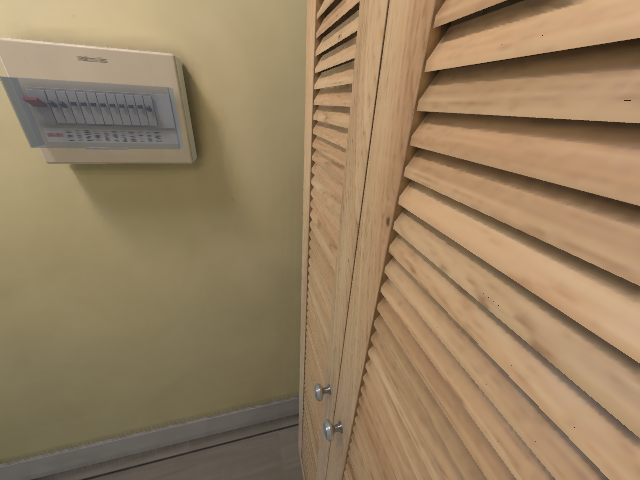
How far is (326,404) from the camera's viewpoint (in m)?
0.58

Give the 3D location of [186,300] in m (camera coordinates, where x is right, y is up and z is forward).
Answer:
(-0.495, -0.224, 0.952)

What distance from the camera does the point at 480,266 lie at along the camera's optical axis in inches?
6.51

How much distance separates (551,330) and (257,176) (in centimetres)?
79.2

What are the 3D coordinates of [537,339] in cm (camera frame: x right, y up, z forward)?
(10.9, -5.0, 12.9)

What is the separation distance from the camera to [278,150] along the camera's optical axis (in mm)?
792

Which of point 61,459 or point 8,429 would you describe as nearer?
point 8,429

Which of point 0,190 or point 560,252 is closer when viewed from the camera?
point 560,252

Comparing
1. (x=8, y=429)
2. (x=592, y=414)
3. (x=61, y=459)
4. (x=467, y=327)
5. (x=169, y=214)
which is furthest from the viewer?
(x=61, y=459)

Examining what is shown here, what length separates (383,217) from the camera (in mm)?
264

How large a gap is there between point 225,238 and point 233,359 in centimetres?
61.0

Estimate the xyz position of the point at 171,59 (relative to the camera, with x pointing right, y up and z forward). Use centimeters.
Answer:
(-33.2, 40.3, 57.4)

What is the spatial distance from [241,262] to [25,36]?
28.92 inches

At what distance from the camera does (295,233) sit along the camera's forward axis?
37.01 inches

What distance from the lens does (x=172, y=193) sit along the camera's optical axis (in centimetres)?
77.1

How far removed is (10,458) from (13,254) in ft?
3.42

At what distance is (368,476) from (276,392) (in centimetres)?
110.3

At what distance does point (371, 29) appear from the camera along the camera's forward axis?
258 millimetres

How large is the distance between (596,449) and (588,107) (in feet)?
0.47

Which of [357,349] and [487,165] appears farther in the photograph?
[357,349]

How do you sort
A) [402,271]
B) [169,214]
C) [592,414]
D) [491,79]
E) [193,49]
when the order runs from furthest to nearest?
[169,214] → [193,49] → [402,271] → [491,79] → [592,414]

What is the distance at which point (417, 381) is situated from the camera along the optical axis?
0.781 ft

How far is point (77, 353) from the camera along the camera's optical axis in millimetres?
938
